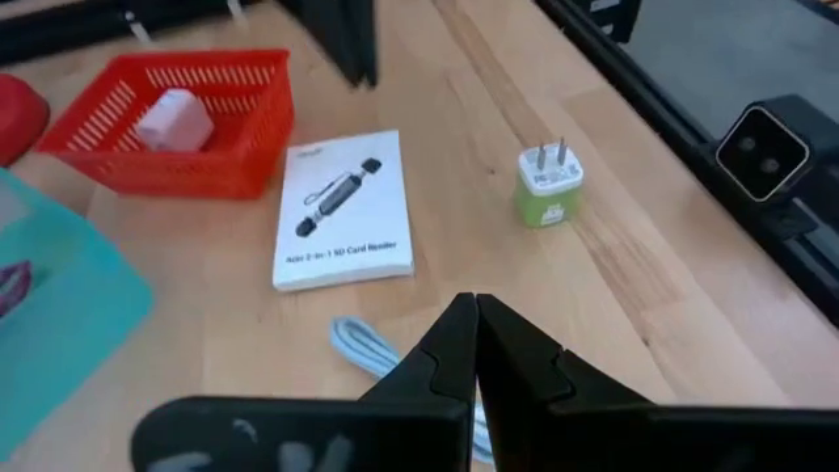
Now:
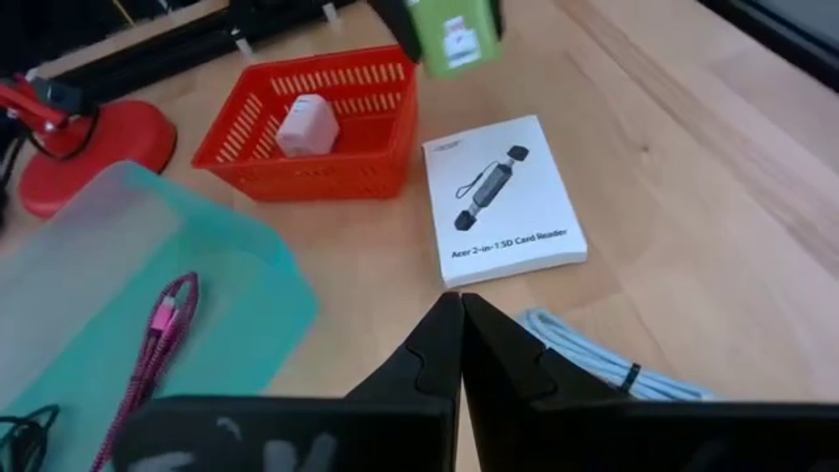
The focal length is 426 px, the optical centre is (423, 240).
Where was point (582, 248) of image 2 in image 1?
[407, 261]
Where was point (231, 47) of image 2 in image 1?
[124, 31]
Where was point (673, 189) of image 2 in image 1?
[506, 211]
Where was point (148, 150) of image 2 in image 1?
[7, 128]
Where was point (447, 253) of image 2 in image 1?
[282, 258]
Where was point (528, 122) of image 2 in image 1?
[388, 137]
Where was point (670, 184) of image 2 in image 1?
[505, 206]
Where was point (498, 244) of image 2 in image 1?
[331, 252]
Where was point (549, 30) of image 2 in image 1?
[435, 51]
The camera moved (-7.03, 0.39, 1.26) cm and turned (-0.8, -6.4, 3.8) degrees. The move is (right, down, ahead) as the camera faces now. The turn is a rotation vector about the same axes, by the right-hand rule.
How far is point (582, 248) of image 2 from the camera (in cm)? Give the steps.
Match in image 1: (407, 261)
Lens distortion: small
With the camera's turn undone = (407, 261) rotated by (0.8, 6.4, -3.8) degrees = (456, 255)
Shift in x = 456 - 582 = -126 px
Pixels from centre = 456 - 423 = 33 px
Depth = (focal length × move right - pixels from centre × move ahead) / shift = (426 × (-7.03) - 33 × 1.26) / (-126) = (-2994.78 - 41.58) / (-126) = -3036.36 / (-126) = 24.1 cm
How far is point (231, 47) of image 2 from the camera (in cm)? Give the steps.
Match in image 1: (124, 31)
Lens distortion: small
With the camera's turn undone = (124, 31) rotated by (0.8, 6.4, -3.8) degrees = (176, 56)
Shift in x = 176 - 231 = -55 px
Pixels from centre = 176 - 423 = -247 px
Depth = (focal length × move right - pixels from centre × move ahead) / shift = (426 × (-7.03) - (-247) × 1.26) / (-55) = (-2994.78 - (-311.22)) / (-55) = -2683.56 / (-55) = 48.8 cm
